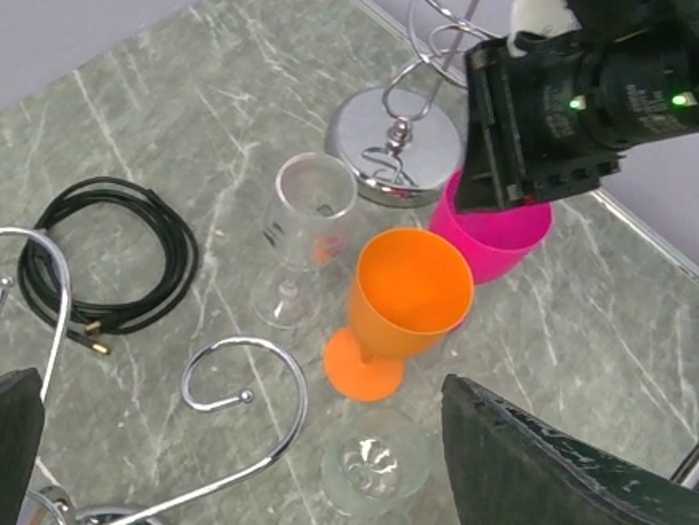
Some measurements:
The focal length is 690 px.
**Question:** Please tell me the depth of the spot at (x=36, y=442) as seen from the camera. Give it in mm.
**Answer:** I'd estimate 138 mm.

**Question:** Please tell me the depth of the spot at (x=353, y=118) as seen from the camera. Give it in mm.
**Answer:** I'd estimate 755 mm.

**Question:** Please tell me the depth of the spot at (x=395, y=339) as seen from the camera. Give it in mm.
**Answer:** I'd estimate 492 mm.

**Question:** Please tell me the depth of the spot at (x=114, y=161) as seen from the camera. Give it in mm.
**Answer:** I'd estimate 685 mm.

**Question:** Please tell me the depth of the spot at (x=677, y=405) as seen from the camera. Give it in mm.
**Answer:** I'd estimate 685 mm.

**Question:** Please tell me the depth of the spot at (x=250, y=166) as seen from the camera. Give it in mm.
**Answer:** I'd estimate 717 mm.

